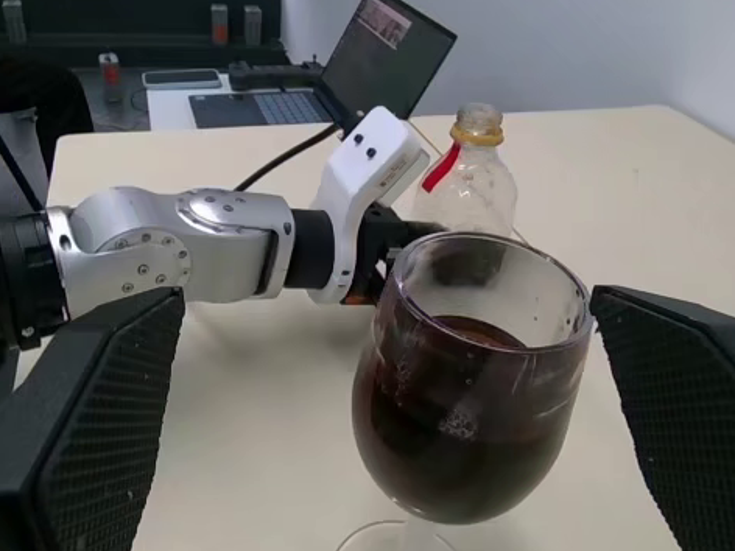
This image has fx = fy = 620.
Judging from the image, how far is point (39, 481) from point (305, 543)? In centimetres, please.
Roughly 26.6 centimetres in a straight line.
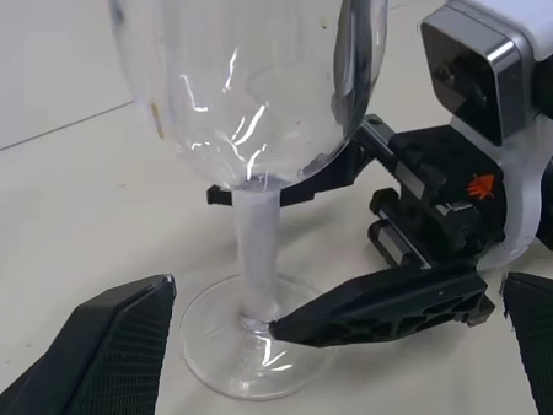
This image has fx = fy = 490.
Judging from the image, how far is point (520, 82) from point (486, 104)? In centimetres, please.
Roughly 1.3 centimetres in a straight line.
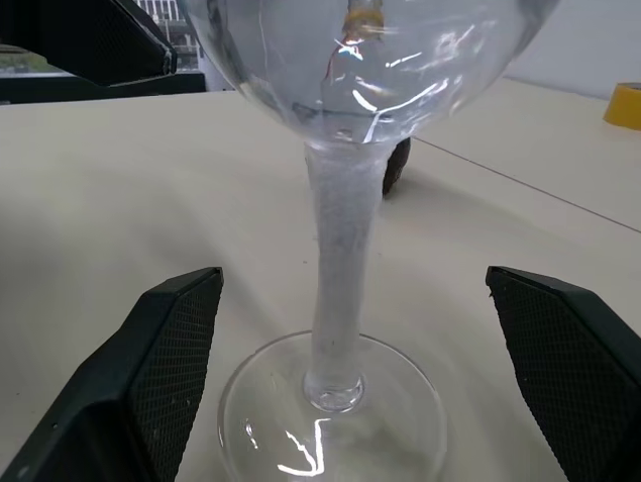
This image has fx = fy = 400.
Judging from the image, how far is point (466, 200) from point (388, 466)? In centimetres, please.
Roughly 20.5 centimetres in a straight line.
